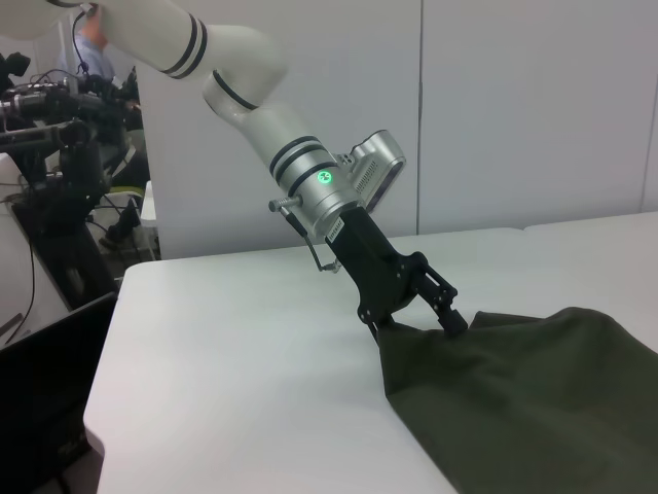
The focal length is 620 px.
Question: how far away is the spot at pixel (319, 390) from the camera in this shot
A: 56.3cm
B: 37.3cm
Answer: A

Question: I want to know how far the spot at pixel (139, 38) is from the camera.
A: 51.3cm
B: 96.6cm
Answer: A

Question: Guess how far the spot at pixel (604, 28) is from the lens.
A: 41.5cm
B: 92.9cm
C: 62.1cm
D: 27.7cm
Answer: B

